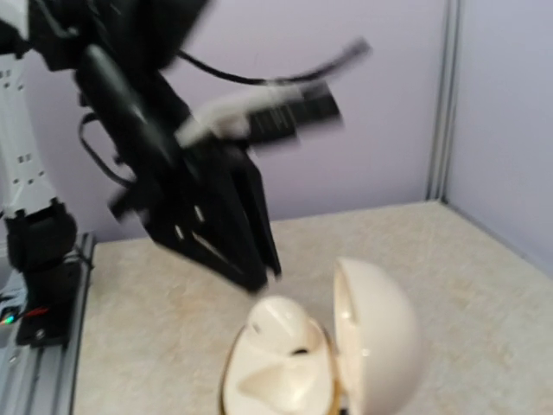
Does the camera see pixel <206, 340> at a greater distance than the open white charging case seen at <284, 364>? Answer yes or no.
Yes.
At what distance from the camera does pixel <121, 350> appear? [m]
I'd say 0.504 m.
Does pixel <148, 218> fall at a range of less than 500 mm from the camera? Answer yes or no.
Yes.
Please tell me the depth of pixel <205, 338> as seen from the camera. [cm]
About 52.9 cm from the camera.
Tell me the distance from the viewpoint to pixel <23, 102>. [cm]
I'd say 49.2 cm.
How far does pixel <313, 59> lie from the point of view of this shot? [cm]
Around 78.8 cm.
